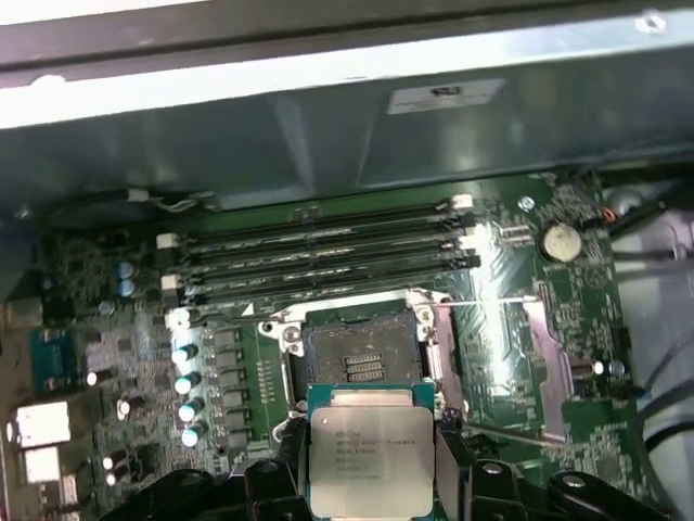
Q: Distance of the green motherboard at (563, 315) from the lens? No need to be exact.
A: 231mm
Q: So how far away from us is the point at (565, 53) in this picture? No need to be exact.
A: 81mm
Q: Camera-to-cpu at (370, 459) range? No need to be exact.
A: 148mm
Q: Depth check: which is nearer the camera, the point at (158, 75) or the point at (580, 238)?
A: The point at (158, 75)
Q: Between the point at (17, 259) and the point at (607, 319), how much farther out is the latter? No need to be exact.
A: 57mm
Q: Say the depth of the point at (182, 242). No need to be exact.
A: 216mm
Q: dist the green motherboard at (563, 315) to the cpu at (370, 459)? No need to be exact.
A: 143mm
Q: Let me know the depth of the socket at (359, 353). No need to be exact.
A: 224mm
